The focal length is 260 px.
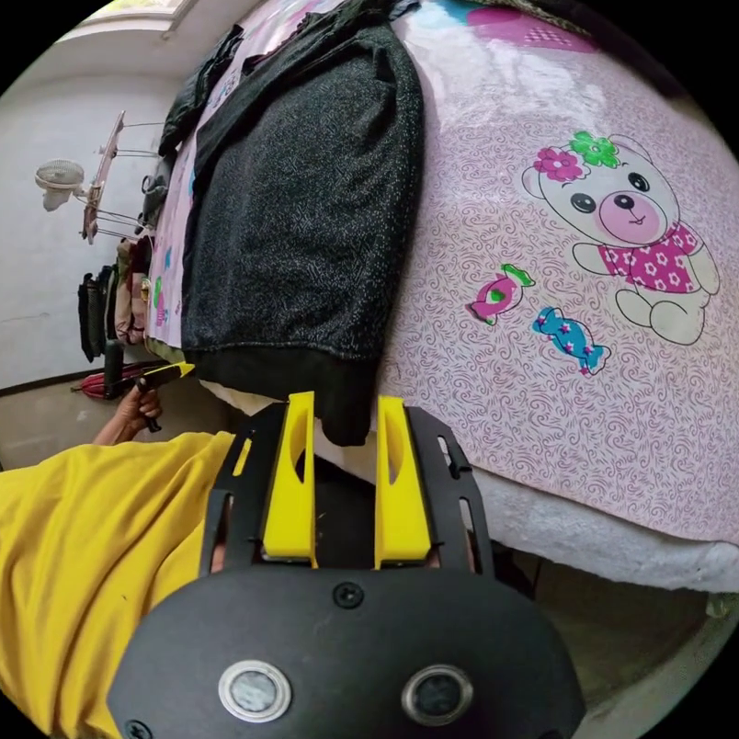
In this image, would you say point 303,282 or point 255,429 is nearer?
point 255,429

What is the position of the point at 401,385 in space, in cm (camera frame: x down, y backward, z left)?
(1.1, -17.3, -2.2)

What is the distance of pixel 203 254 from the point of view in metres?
0.34

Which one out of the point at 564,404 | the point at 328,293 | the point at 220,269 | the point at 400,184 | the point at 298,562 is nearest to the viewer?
the point at 298,562

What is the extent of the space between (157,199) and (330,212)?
107.0 centimetres

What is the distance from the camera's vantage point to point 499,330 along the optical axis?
0.445 feet

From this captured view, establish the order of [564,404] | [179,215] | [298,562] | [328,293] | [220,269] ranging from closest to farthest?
[298,562] → [564,404] → [328,293] → [220,269] → [179,215]

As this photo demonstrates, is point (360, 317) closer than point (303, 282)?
Yes

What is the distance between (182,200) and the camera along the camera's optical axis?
50.5 centimetres

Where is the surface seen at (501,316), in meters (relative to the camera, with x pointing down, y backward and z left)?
(-0.030, -0.134, -0.074)

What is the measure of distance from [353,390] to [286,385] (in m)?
0.09

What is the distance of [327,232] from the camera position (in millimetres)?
191

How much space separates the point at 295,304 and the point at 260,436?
6.13 inches

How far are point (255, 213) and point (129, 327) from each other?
1.14 meters

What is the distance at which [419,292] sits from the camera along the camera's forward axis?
163 mm

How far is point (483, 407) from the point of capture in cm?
14.3

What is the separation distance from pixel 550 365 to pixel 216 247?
41.3cm

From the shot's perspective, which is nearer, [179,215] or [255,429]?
[255,429]

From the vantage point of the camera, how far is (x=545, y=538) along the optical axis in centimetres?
11.8

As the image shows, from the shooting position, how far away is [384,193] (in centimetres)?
15.9

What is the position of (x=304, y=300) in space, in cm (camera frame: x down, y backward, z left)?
(-5.9, -20.8, 5.3)

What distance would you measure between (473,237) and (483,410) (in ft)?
0.33

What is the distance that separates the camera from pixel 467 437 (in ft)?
0.49
